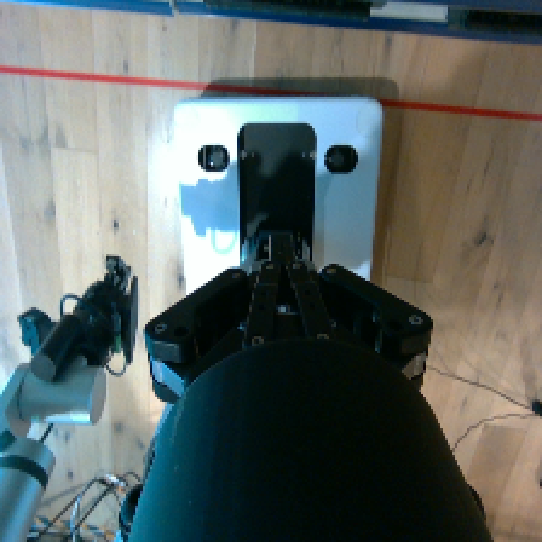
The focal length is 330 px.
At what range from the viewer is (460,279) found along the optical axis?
106.5 cm

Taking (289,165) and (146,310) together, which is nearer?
(289,165)

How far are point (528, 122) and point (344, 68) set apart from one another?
20.91 inches

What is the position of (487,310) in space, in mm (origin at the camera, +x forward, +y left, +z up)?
(1086, -728, -106)

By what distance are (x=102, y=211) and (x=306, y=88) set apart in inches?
28.26

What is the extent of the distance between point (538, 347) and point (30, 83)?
1.753 m

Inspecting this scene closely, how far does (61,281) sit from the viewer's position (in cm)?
118.6

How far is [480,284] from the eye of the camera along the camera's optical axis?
1.063m

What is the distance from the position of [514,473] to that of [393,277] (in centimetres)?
79.5

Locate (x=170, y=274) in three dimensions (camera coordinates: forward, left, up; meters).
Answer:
(1.139, 0.334, -0.016)

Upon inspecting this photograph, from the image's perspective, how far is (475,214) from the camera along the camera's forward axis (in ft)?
3.293

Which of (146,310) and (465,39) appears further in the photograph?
(146,310)

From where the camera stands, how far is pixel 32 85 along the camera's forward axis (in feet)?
3.278

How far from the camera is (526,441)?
1208mm

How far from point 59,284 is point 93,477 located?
27.73 inches

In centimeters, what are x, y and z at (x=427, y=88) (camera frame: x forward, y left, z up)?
(92.0, -44.7, 37.9)

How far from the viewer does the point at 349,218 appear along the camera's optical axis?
0.867m

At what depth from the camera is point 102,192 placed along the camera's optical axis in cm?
107.5

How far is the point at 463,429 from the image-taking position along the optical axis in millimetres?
1222

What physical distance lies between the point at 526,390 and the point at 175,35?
1.445 metres

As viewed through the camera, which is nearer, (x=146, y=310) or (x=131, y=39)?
(x=131, y=39)
